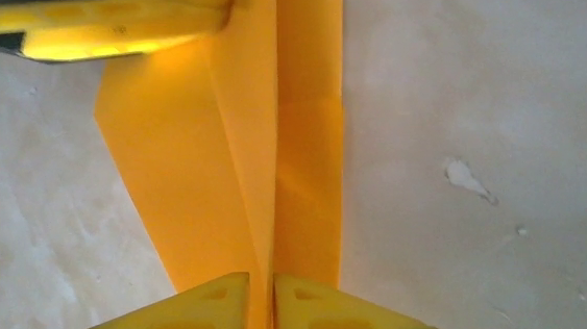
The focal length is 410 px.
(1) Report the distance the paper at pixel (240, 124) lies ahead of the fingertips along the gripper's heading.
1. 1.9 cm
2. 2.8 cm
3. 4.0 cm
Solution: 3. 4.0 cm
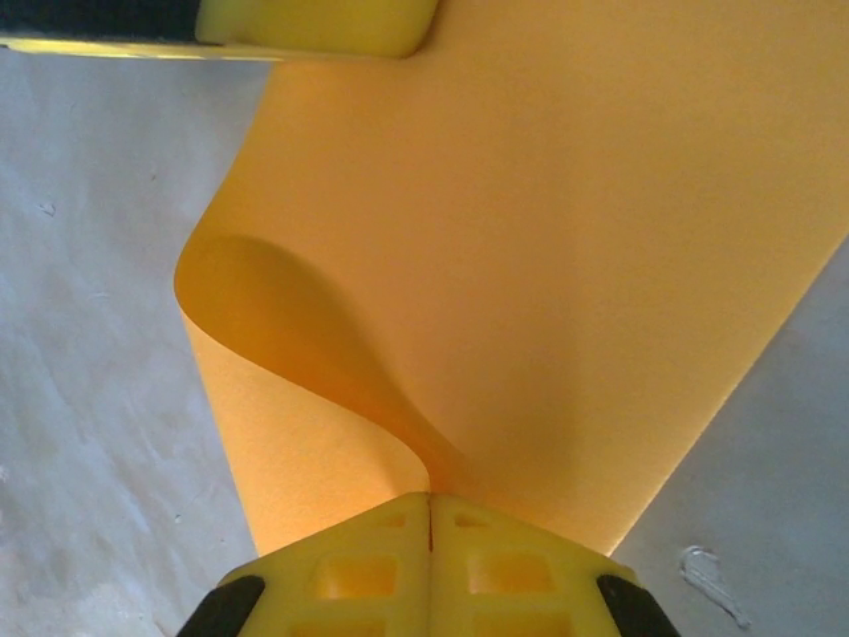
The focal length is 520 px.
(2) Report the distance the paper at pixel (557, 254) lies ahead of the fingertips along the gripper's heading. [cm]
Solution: 0.8 cm
